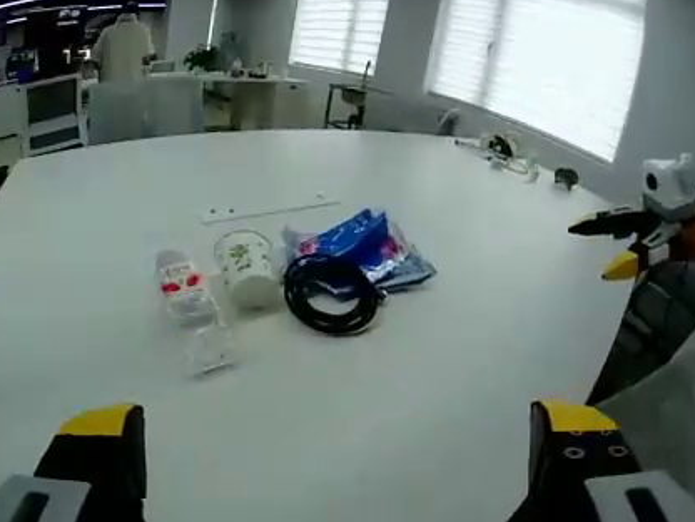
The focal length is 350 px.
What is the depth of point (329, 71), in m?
3.77
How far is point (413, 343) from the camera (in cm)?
40.0
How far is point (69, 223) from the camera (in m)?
0.48
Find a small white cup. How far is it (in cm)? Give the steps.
Pixel: (244, 250)
Edge pixels: (239, 232), (253, 309)
Apparent size = √((253 − 239)² + (309 − 232)²) = 78 px
True size ≈ 9.5 cm
Distance = focal length × true size / apparent size = 350 × 9.5 / 78 = 42.6 cm
